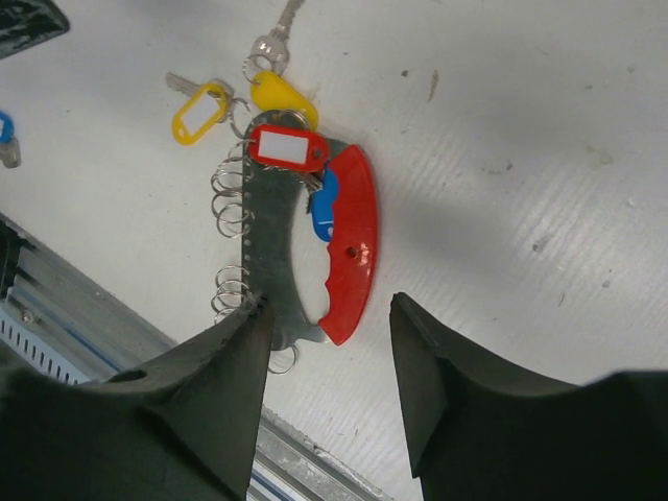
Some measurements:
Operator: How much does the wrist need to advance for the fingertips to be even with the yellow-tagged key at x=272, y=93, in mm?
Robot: 140 millimeters in the pointing direction.
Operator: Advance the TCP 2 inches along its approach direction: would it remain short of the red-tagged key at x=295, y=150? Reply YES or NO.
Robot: YES
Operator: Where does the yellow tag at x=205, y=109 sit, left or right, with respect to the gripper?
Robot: Left, as far as I can tell.
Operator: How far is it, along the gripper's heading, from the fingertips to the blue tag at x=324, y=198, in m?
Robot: Close to 0.093 meters.
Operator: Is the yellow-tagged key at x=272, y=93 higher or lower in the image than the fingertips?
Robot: The yellow-tagged key at x=272, y=93 is higher in the image.
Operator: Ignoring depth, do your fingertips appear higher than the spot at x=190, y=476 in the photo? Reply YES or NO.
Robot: YES.
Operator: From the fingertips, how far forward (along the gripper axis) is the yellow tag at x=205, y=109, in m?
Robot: Around 0.153 meters forward.
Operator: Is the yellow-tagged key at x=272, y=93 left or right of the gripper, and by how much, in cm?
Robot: My estimate is 3.5 centimeters left.
